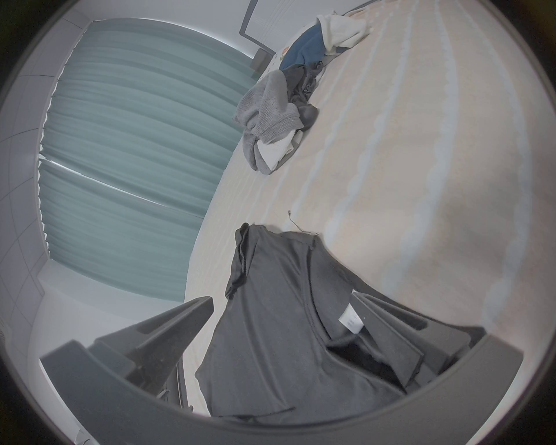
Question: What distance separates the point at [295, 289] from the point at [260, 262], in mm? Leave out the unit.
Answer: 95

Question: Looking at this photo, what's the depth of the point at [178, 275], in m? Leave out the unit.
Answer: 1.761

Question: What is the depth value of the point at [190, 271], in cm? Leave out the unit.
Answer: 109.0

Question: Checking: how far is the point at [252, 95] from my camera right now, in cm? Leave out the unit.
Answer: 27.9

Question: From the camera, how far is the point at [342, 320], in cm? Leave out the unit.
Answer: 11.1

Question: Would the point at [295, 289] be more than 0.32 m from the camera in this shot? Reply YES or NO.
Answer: NO

